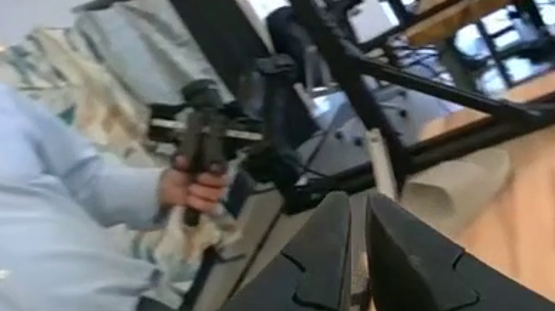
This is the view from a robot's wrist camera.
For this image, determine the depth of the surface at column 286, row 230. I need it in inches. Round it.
about 114 in
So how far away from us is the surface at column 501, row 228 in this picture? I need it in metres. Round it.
about 0.55 m
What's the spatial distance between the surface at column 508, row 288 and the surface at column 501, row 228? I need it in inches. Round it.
about 22 in
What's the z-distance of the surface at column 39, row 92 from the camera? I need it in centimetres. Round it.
about 244 cm
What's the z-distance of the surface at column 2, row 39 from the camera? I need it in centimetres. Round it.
about 329 cm
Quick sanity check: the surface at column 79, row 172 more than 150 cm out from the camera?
nope
